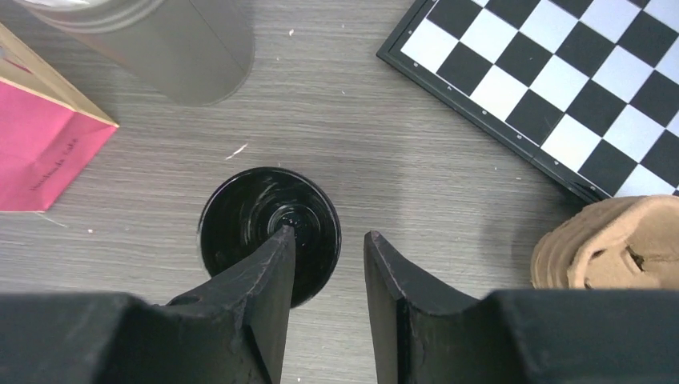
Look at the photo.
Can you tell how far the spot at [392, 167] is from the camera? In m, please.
about 0.314m
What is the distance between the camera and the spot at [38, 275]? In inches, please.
about 12.9in
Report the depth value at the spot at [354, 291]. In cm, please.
about 31.2cm
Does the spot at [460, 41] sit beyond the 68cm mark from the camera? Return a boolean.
false
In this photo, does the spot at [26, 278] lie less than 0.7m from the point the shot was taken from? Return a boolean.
true
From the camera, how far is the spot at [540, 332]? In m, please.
about 0.032m
